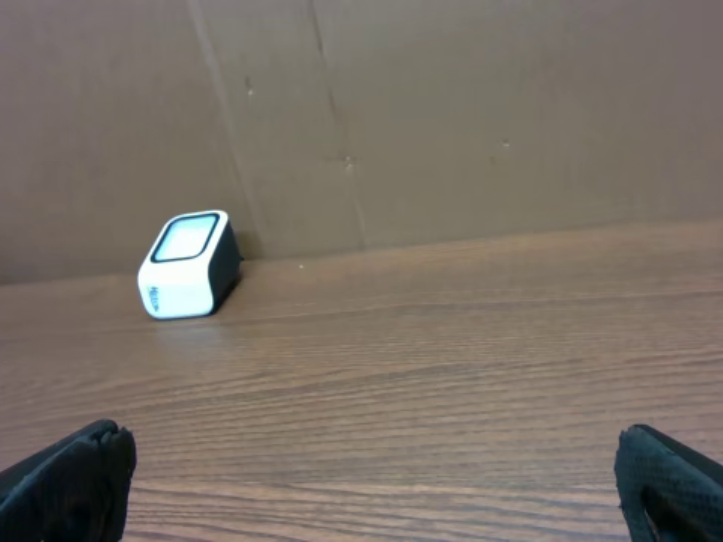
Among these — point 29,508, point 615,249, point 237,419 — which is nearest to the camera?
point 29,508

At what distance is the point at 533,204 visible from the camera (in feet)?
1.934

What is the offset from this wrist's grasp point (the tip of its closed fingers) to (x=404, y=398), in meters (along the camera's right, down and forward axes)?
(0.030, 0.065, 0.287)

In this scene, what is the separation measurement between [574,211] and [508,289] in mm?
168

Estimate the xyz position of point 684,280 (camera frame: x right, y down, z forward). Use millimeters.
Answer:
(305, 9, 444)

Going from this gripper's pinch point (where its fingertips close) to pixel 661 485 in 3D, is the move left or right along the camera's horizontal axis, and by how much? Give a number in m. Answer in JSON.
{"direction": "right", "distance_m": 0.046}

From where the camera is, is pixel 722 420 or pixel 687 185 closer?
pixel 722 420

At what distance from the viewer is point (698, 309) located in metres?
0.402

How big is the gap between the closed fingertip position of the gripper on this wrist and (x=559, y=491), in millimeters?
236

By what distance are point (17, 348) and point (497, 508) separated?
0.587 metres

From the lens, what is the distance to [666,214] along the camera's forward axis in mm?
561

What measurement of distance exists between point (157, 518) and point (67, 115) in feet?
1.901

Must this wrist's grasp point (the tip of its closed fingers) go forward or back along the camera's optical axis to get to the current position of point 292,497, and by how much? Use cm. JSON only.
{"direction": "forward", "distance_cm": 22.3}

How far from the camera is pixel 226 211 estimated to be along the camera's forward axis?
2.257 ft

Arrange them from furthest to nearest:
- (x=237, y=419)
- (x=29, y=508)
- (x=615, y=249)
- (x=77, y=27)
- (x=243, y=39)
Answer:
1. (x=77, y=27)
2. (x=243, y=39)
3. (x=615, y=249)
4. (x=237, y=419)
5. (x=29, y=508)

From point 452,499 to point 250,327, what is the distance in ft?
1.005

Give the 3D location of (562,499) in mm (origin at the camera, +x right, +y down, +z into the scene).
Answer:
(116, 132, 275)

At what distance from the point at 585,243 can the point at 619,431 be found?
292 millimetres

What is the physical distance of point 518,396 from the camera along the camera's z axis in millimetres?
355

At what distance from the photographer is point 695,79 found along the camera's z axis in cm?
49.3

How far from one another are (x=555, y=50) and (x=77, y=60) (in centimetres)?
58.4

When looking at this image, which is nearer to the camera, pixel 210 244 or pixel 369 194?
pixel 210 244

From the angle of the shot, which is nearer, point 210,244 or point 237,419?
point 237,419

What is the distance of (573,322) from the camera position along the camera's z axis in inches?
16.65

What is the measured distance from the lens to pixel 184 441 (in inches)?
15.27

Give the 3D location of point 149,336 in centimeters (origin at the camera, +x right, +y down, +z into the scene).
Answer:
(-23.8, 7.4, 56.1)

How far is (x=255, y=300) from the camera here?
0.591 metres
